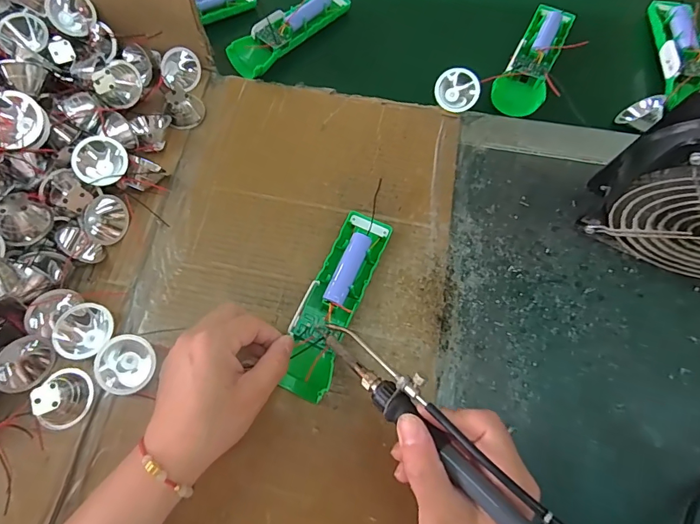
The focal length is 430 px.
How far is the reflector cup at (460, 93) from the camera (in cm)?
44.0
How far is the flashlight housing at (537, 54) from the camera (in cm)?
44.9
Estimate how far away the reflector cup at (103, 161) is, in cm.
38.0
